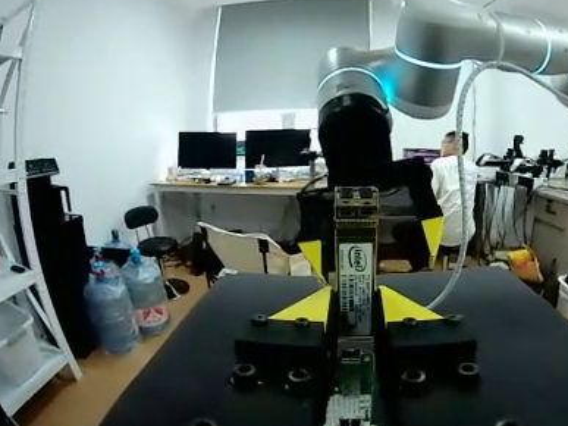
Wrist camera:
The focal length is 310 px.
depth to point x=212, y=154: 2.93 m
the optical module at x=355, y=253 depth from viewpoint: 0.10 m
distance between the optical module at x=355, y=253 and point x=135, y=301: 1.80 m
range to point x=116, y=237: 2.07 m
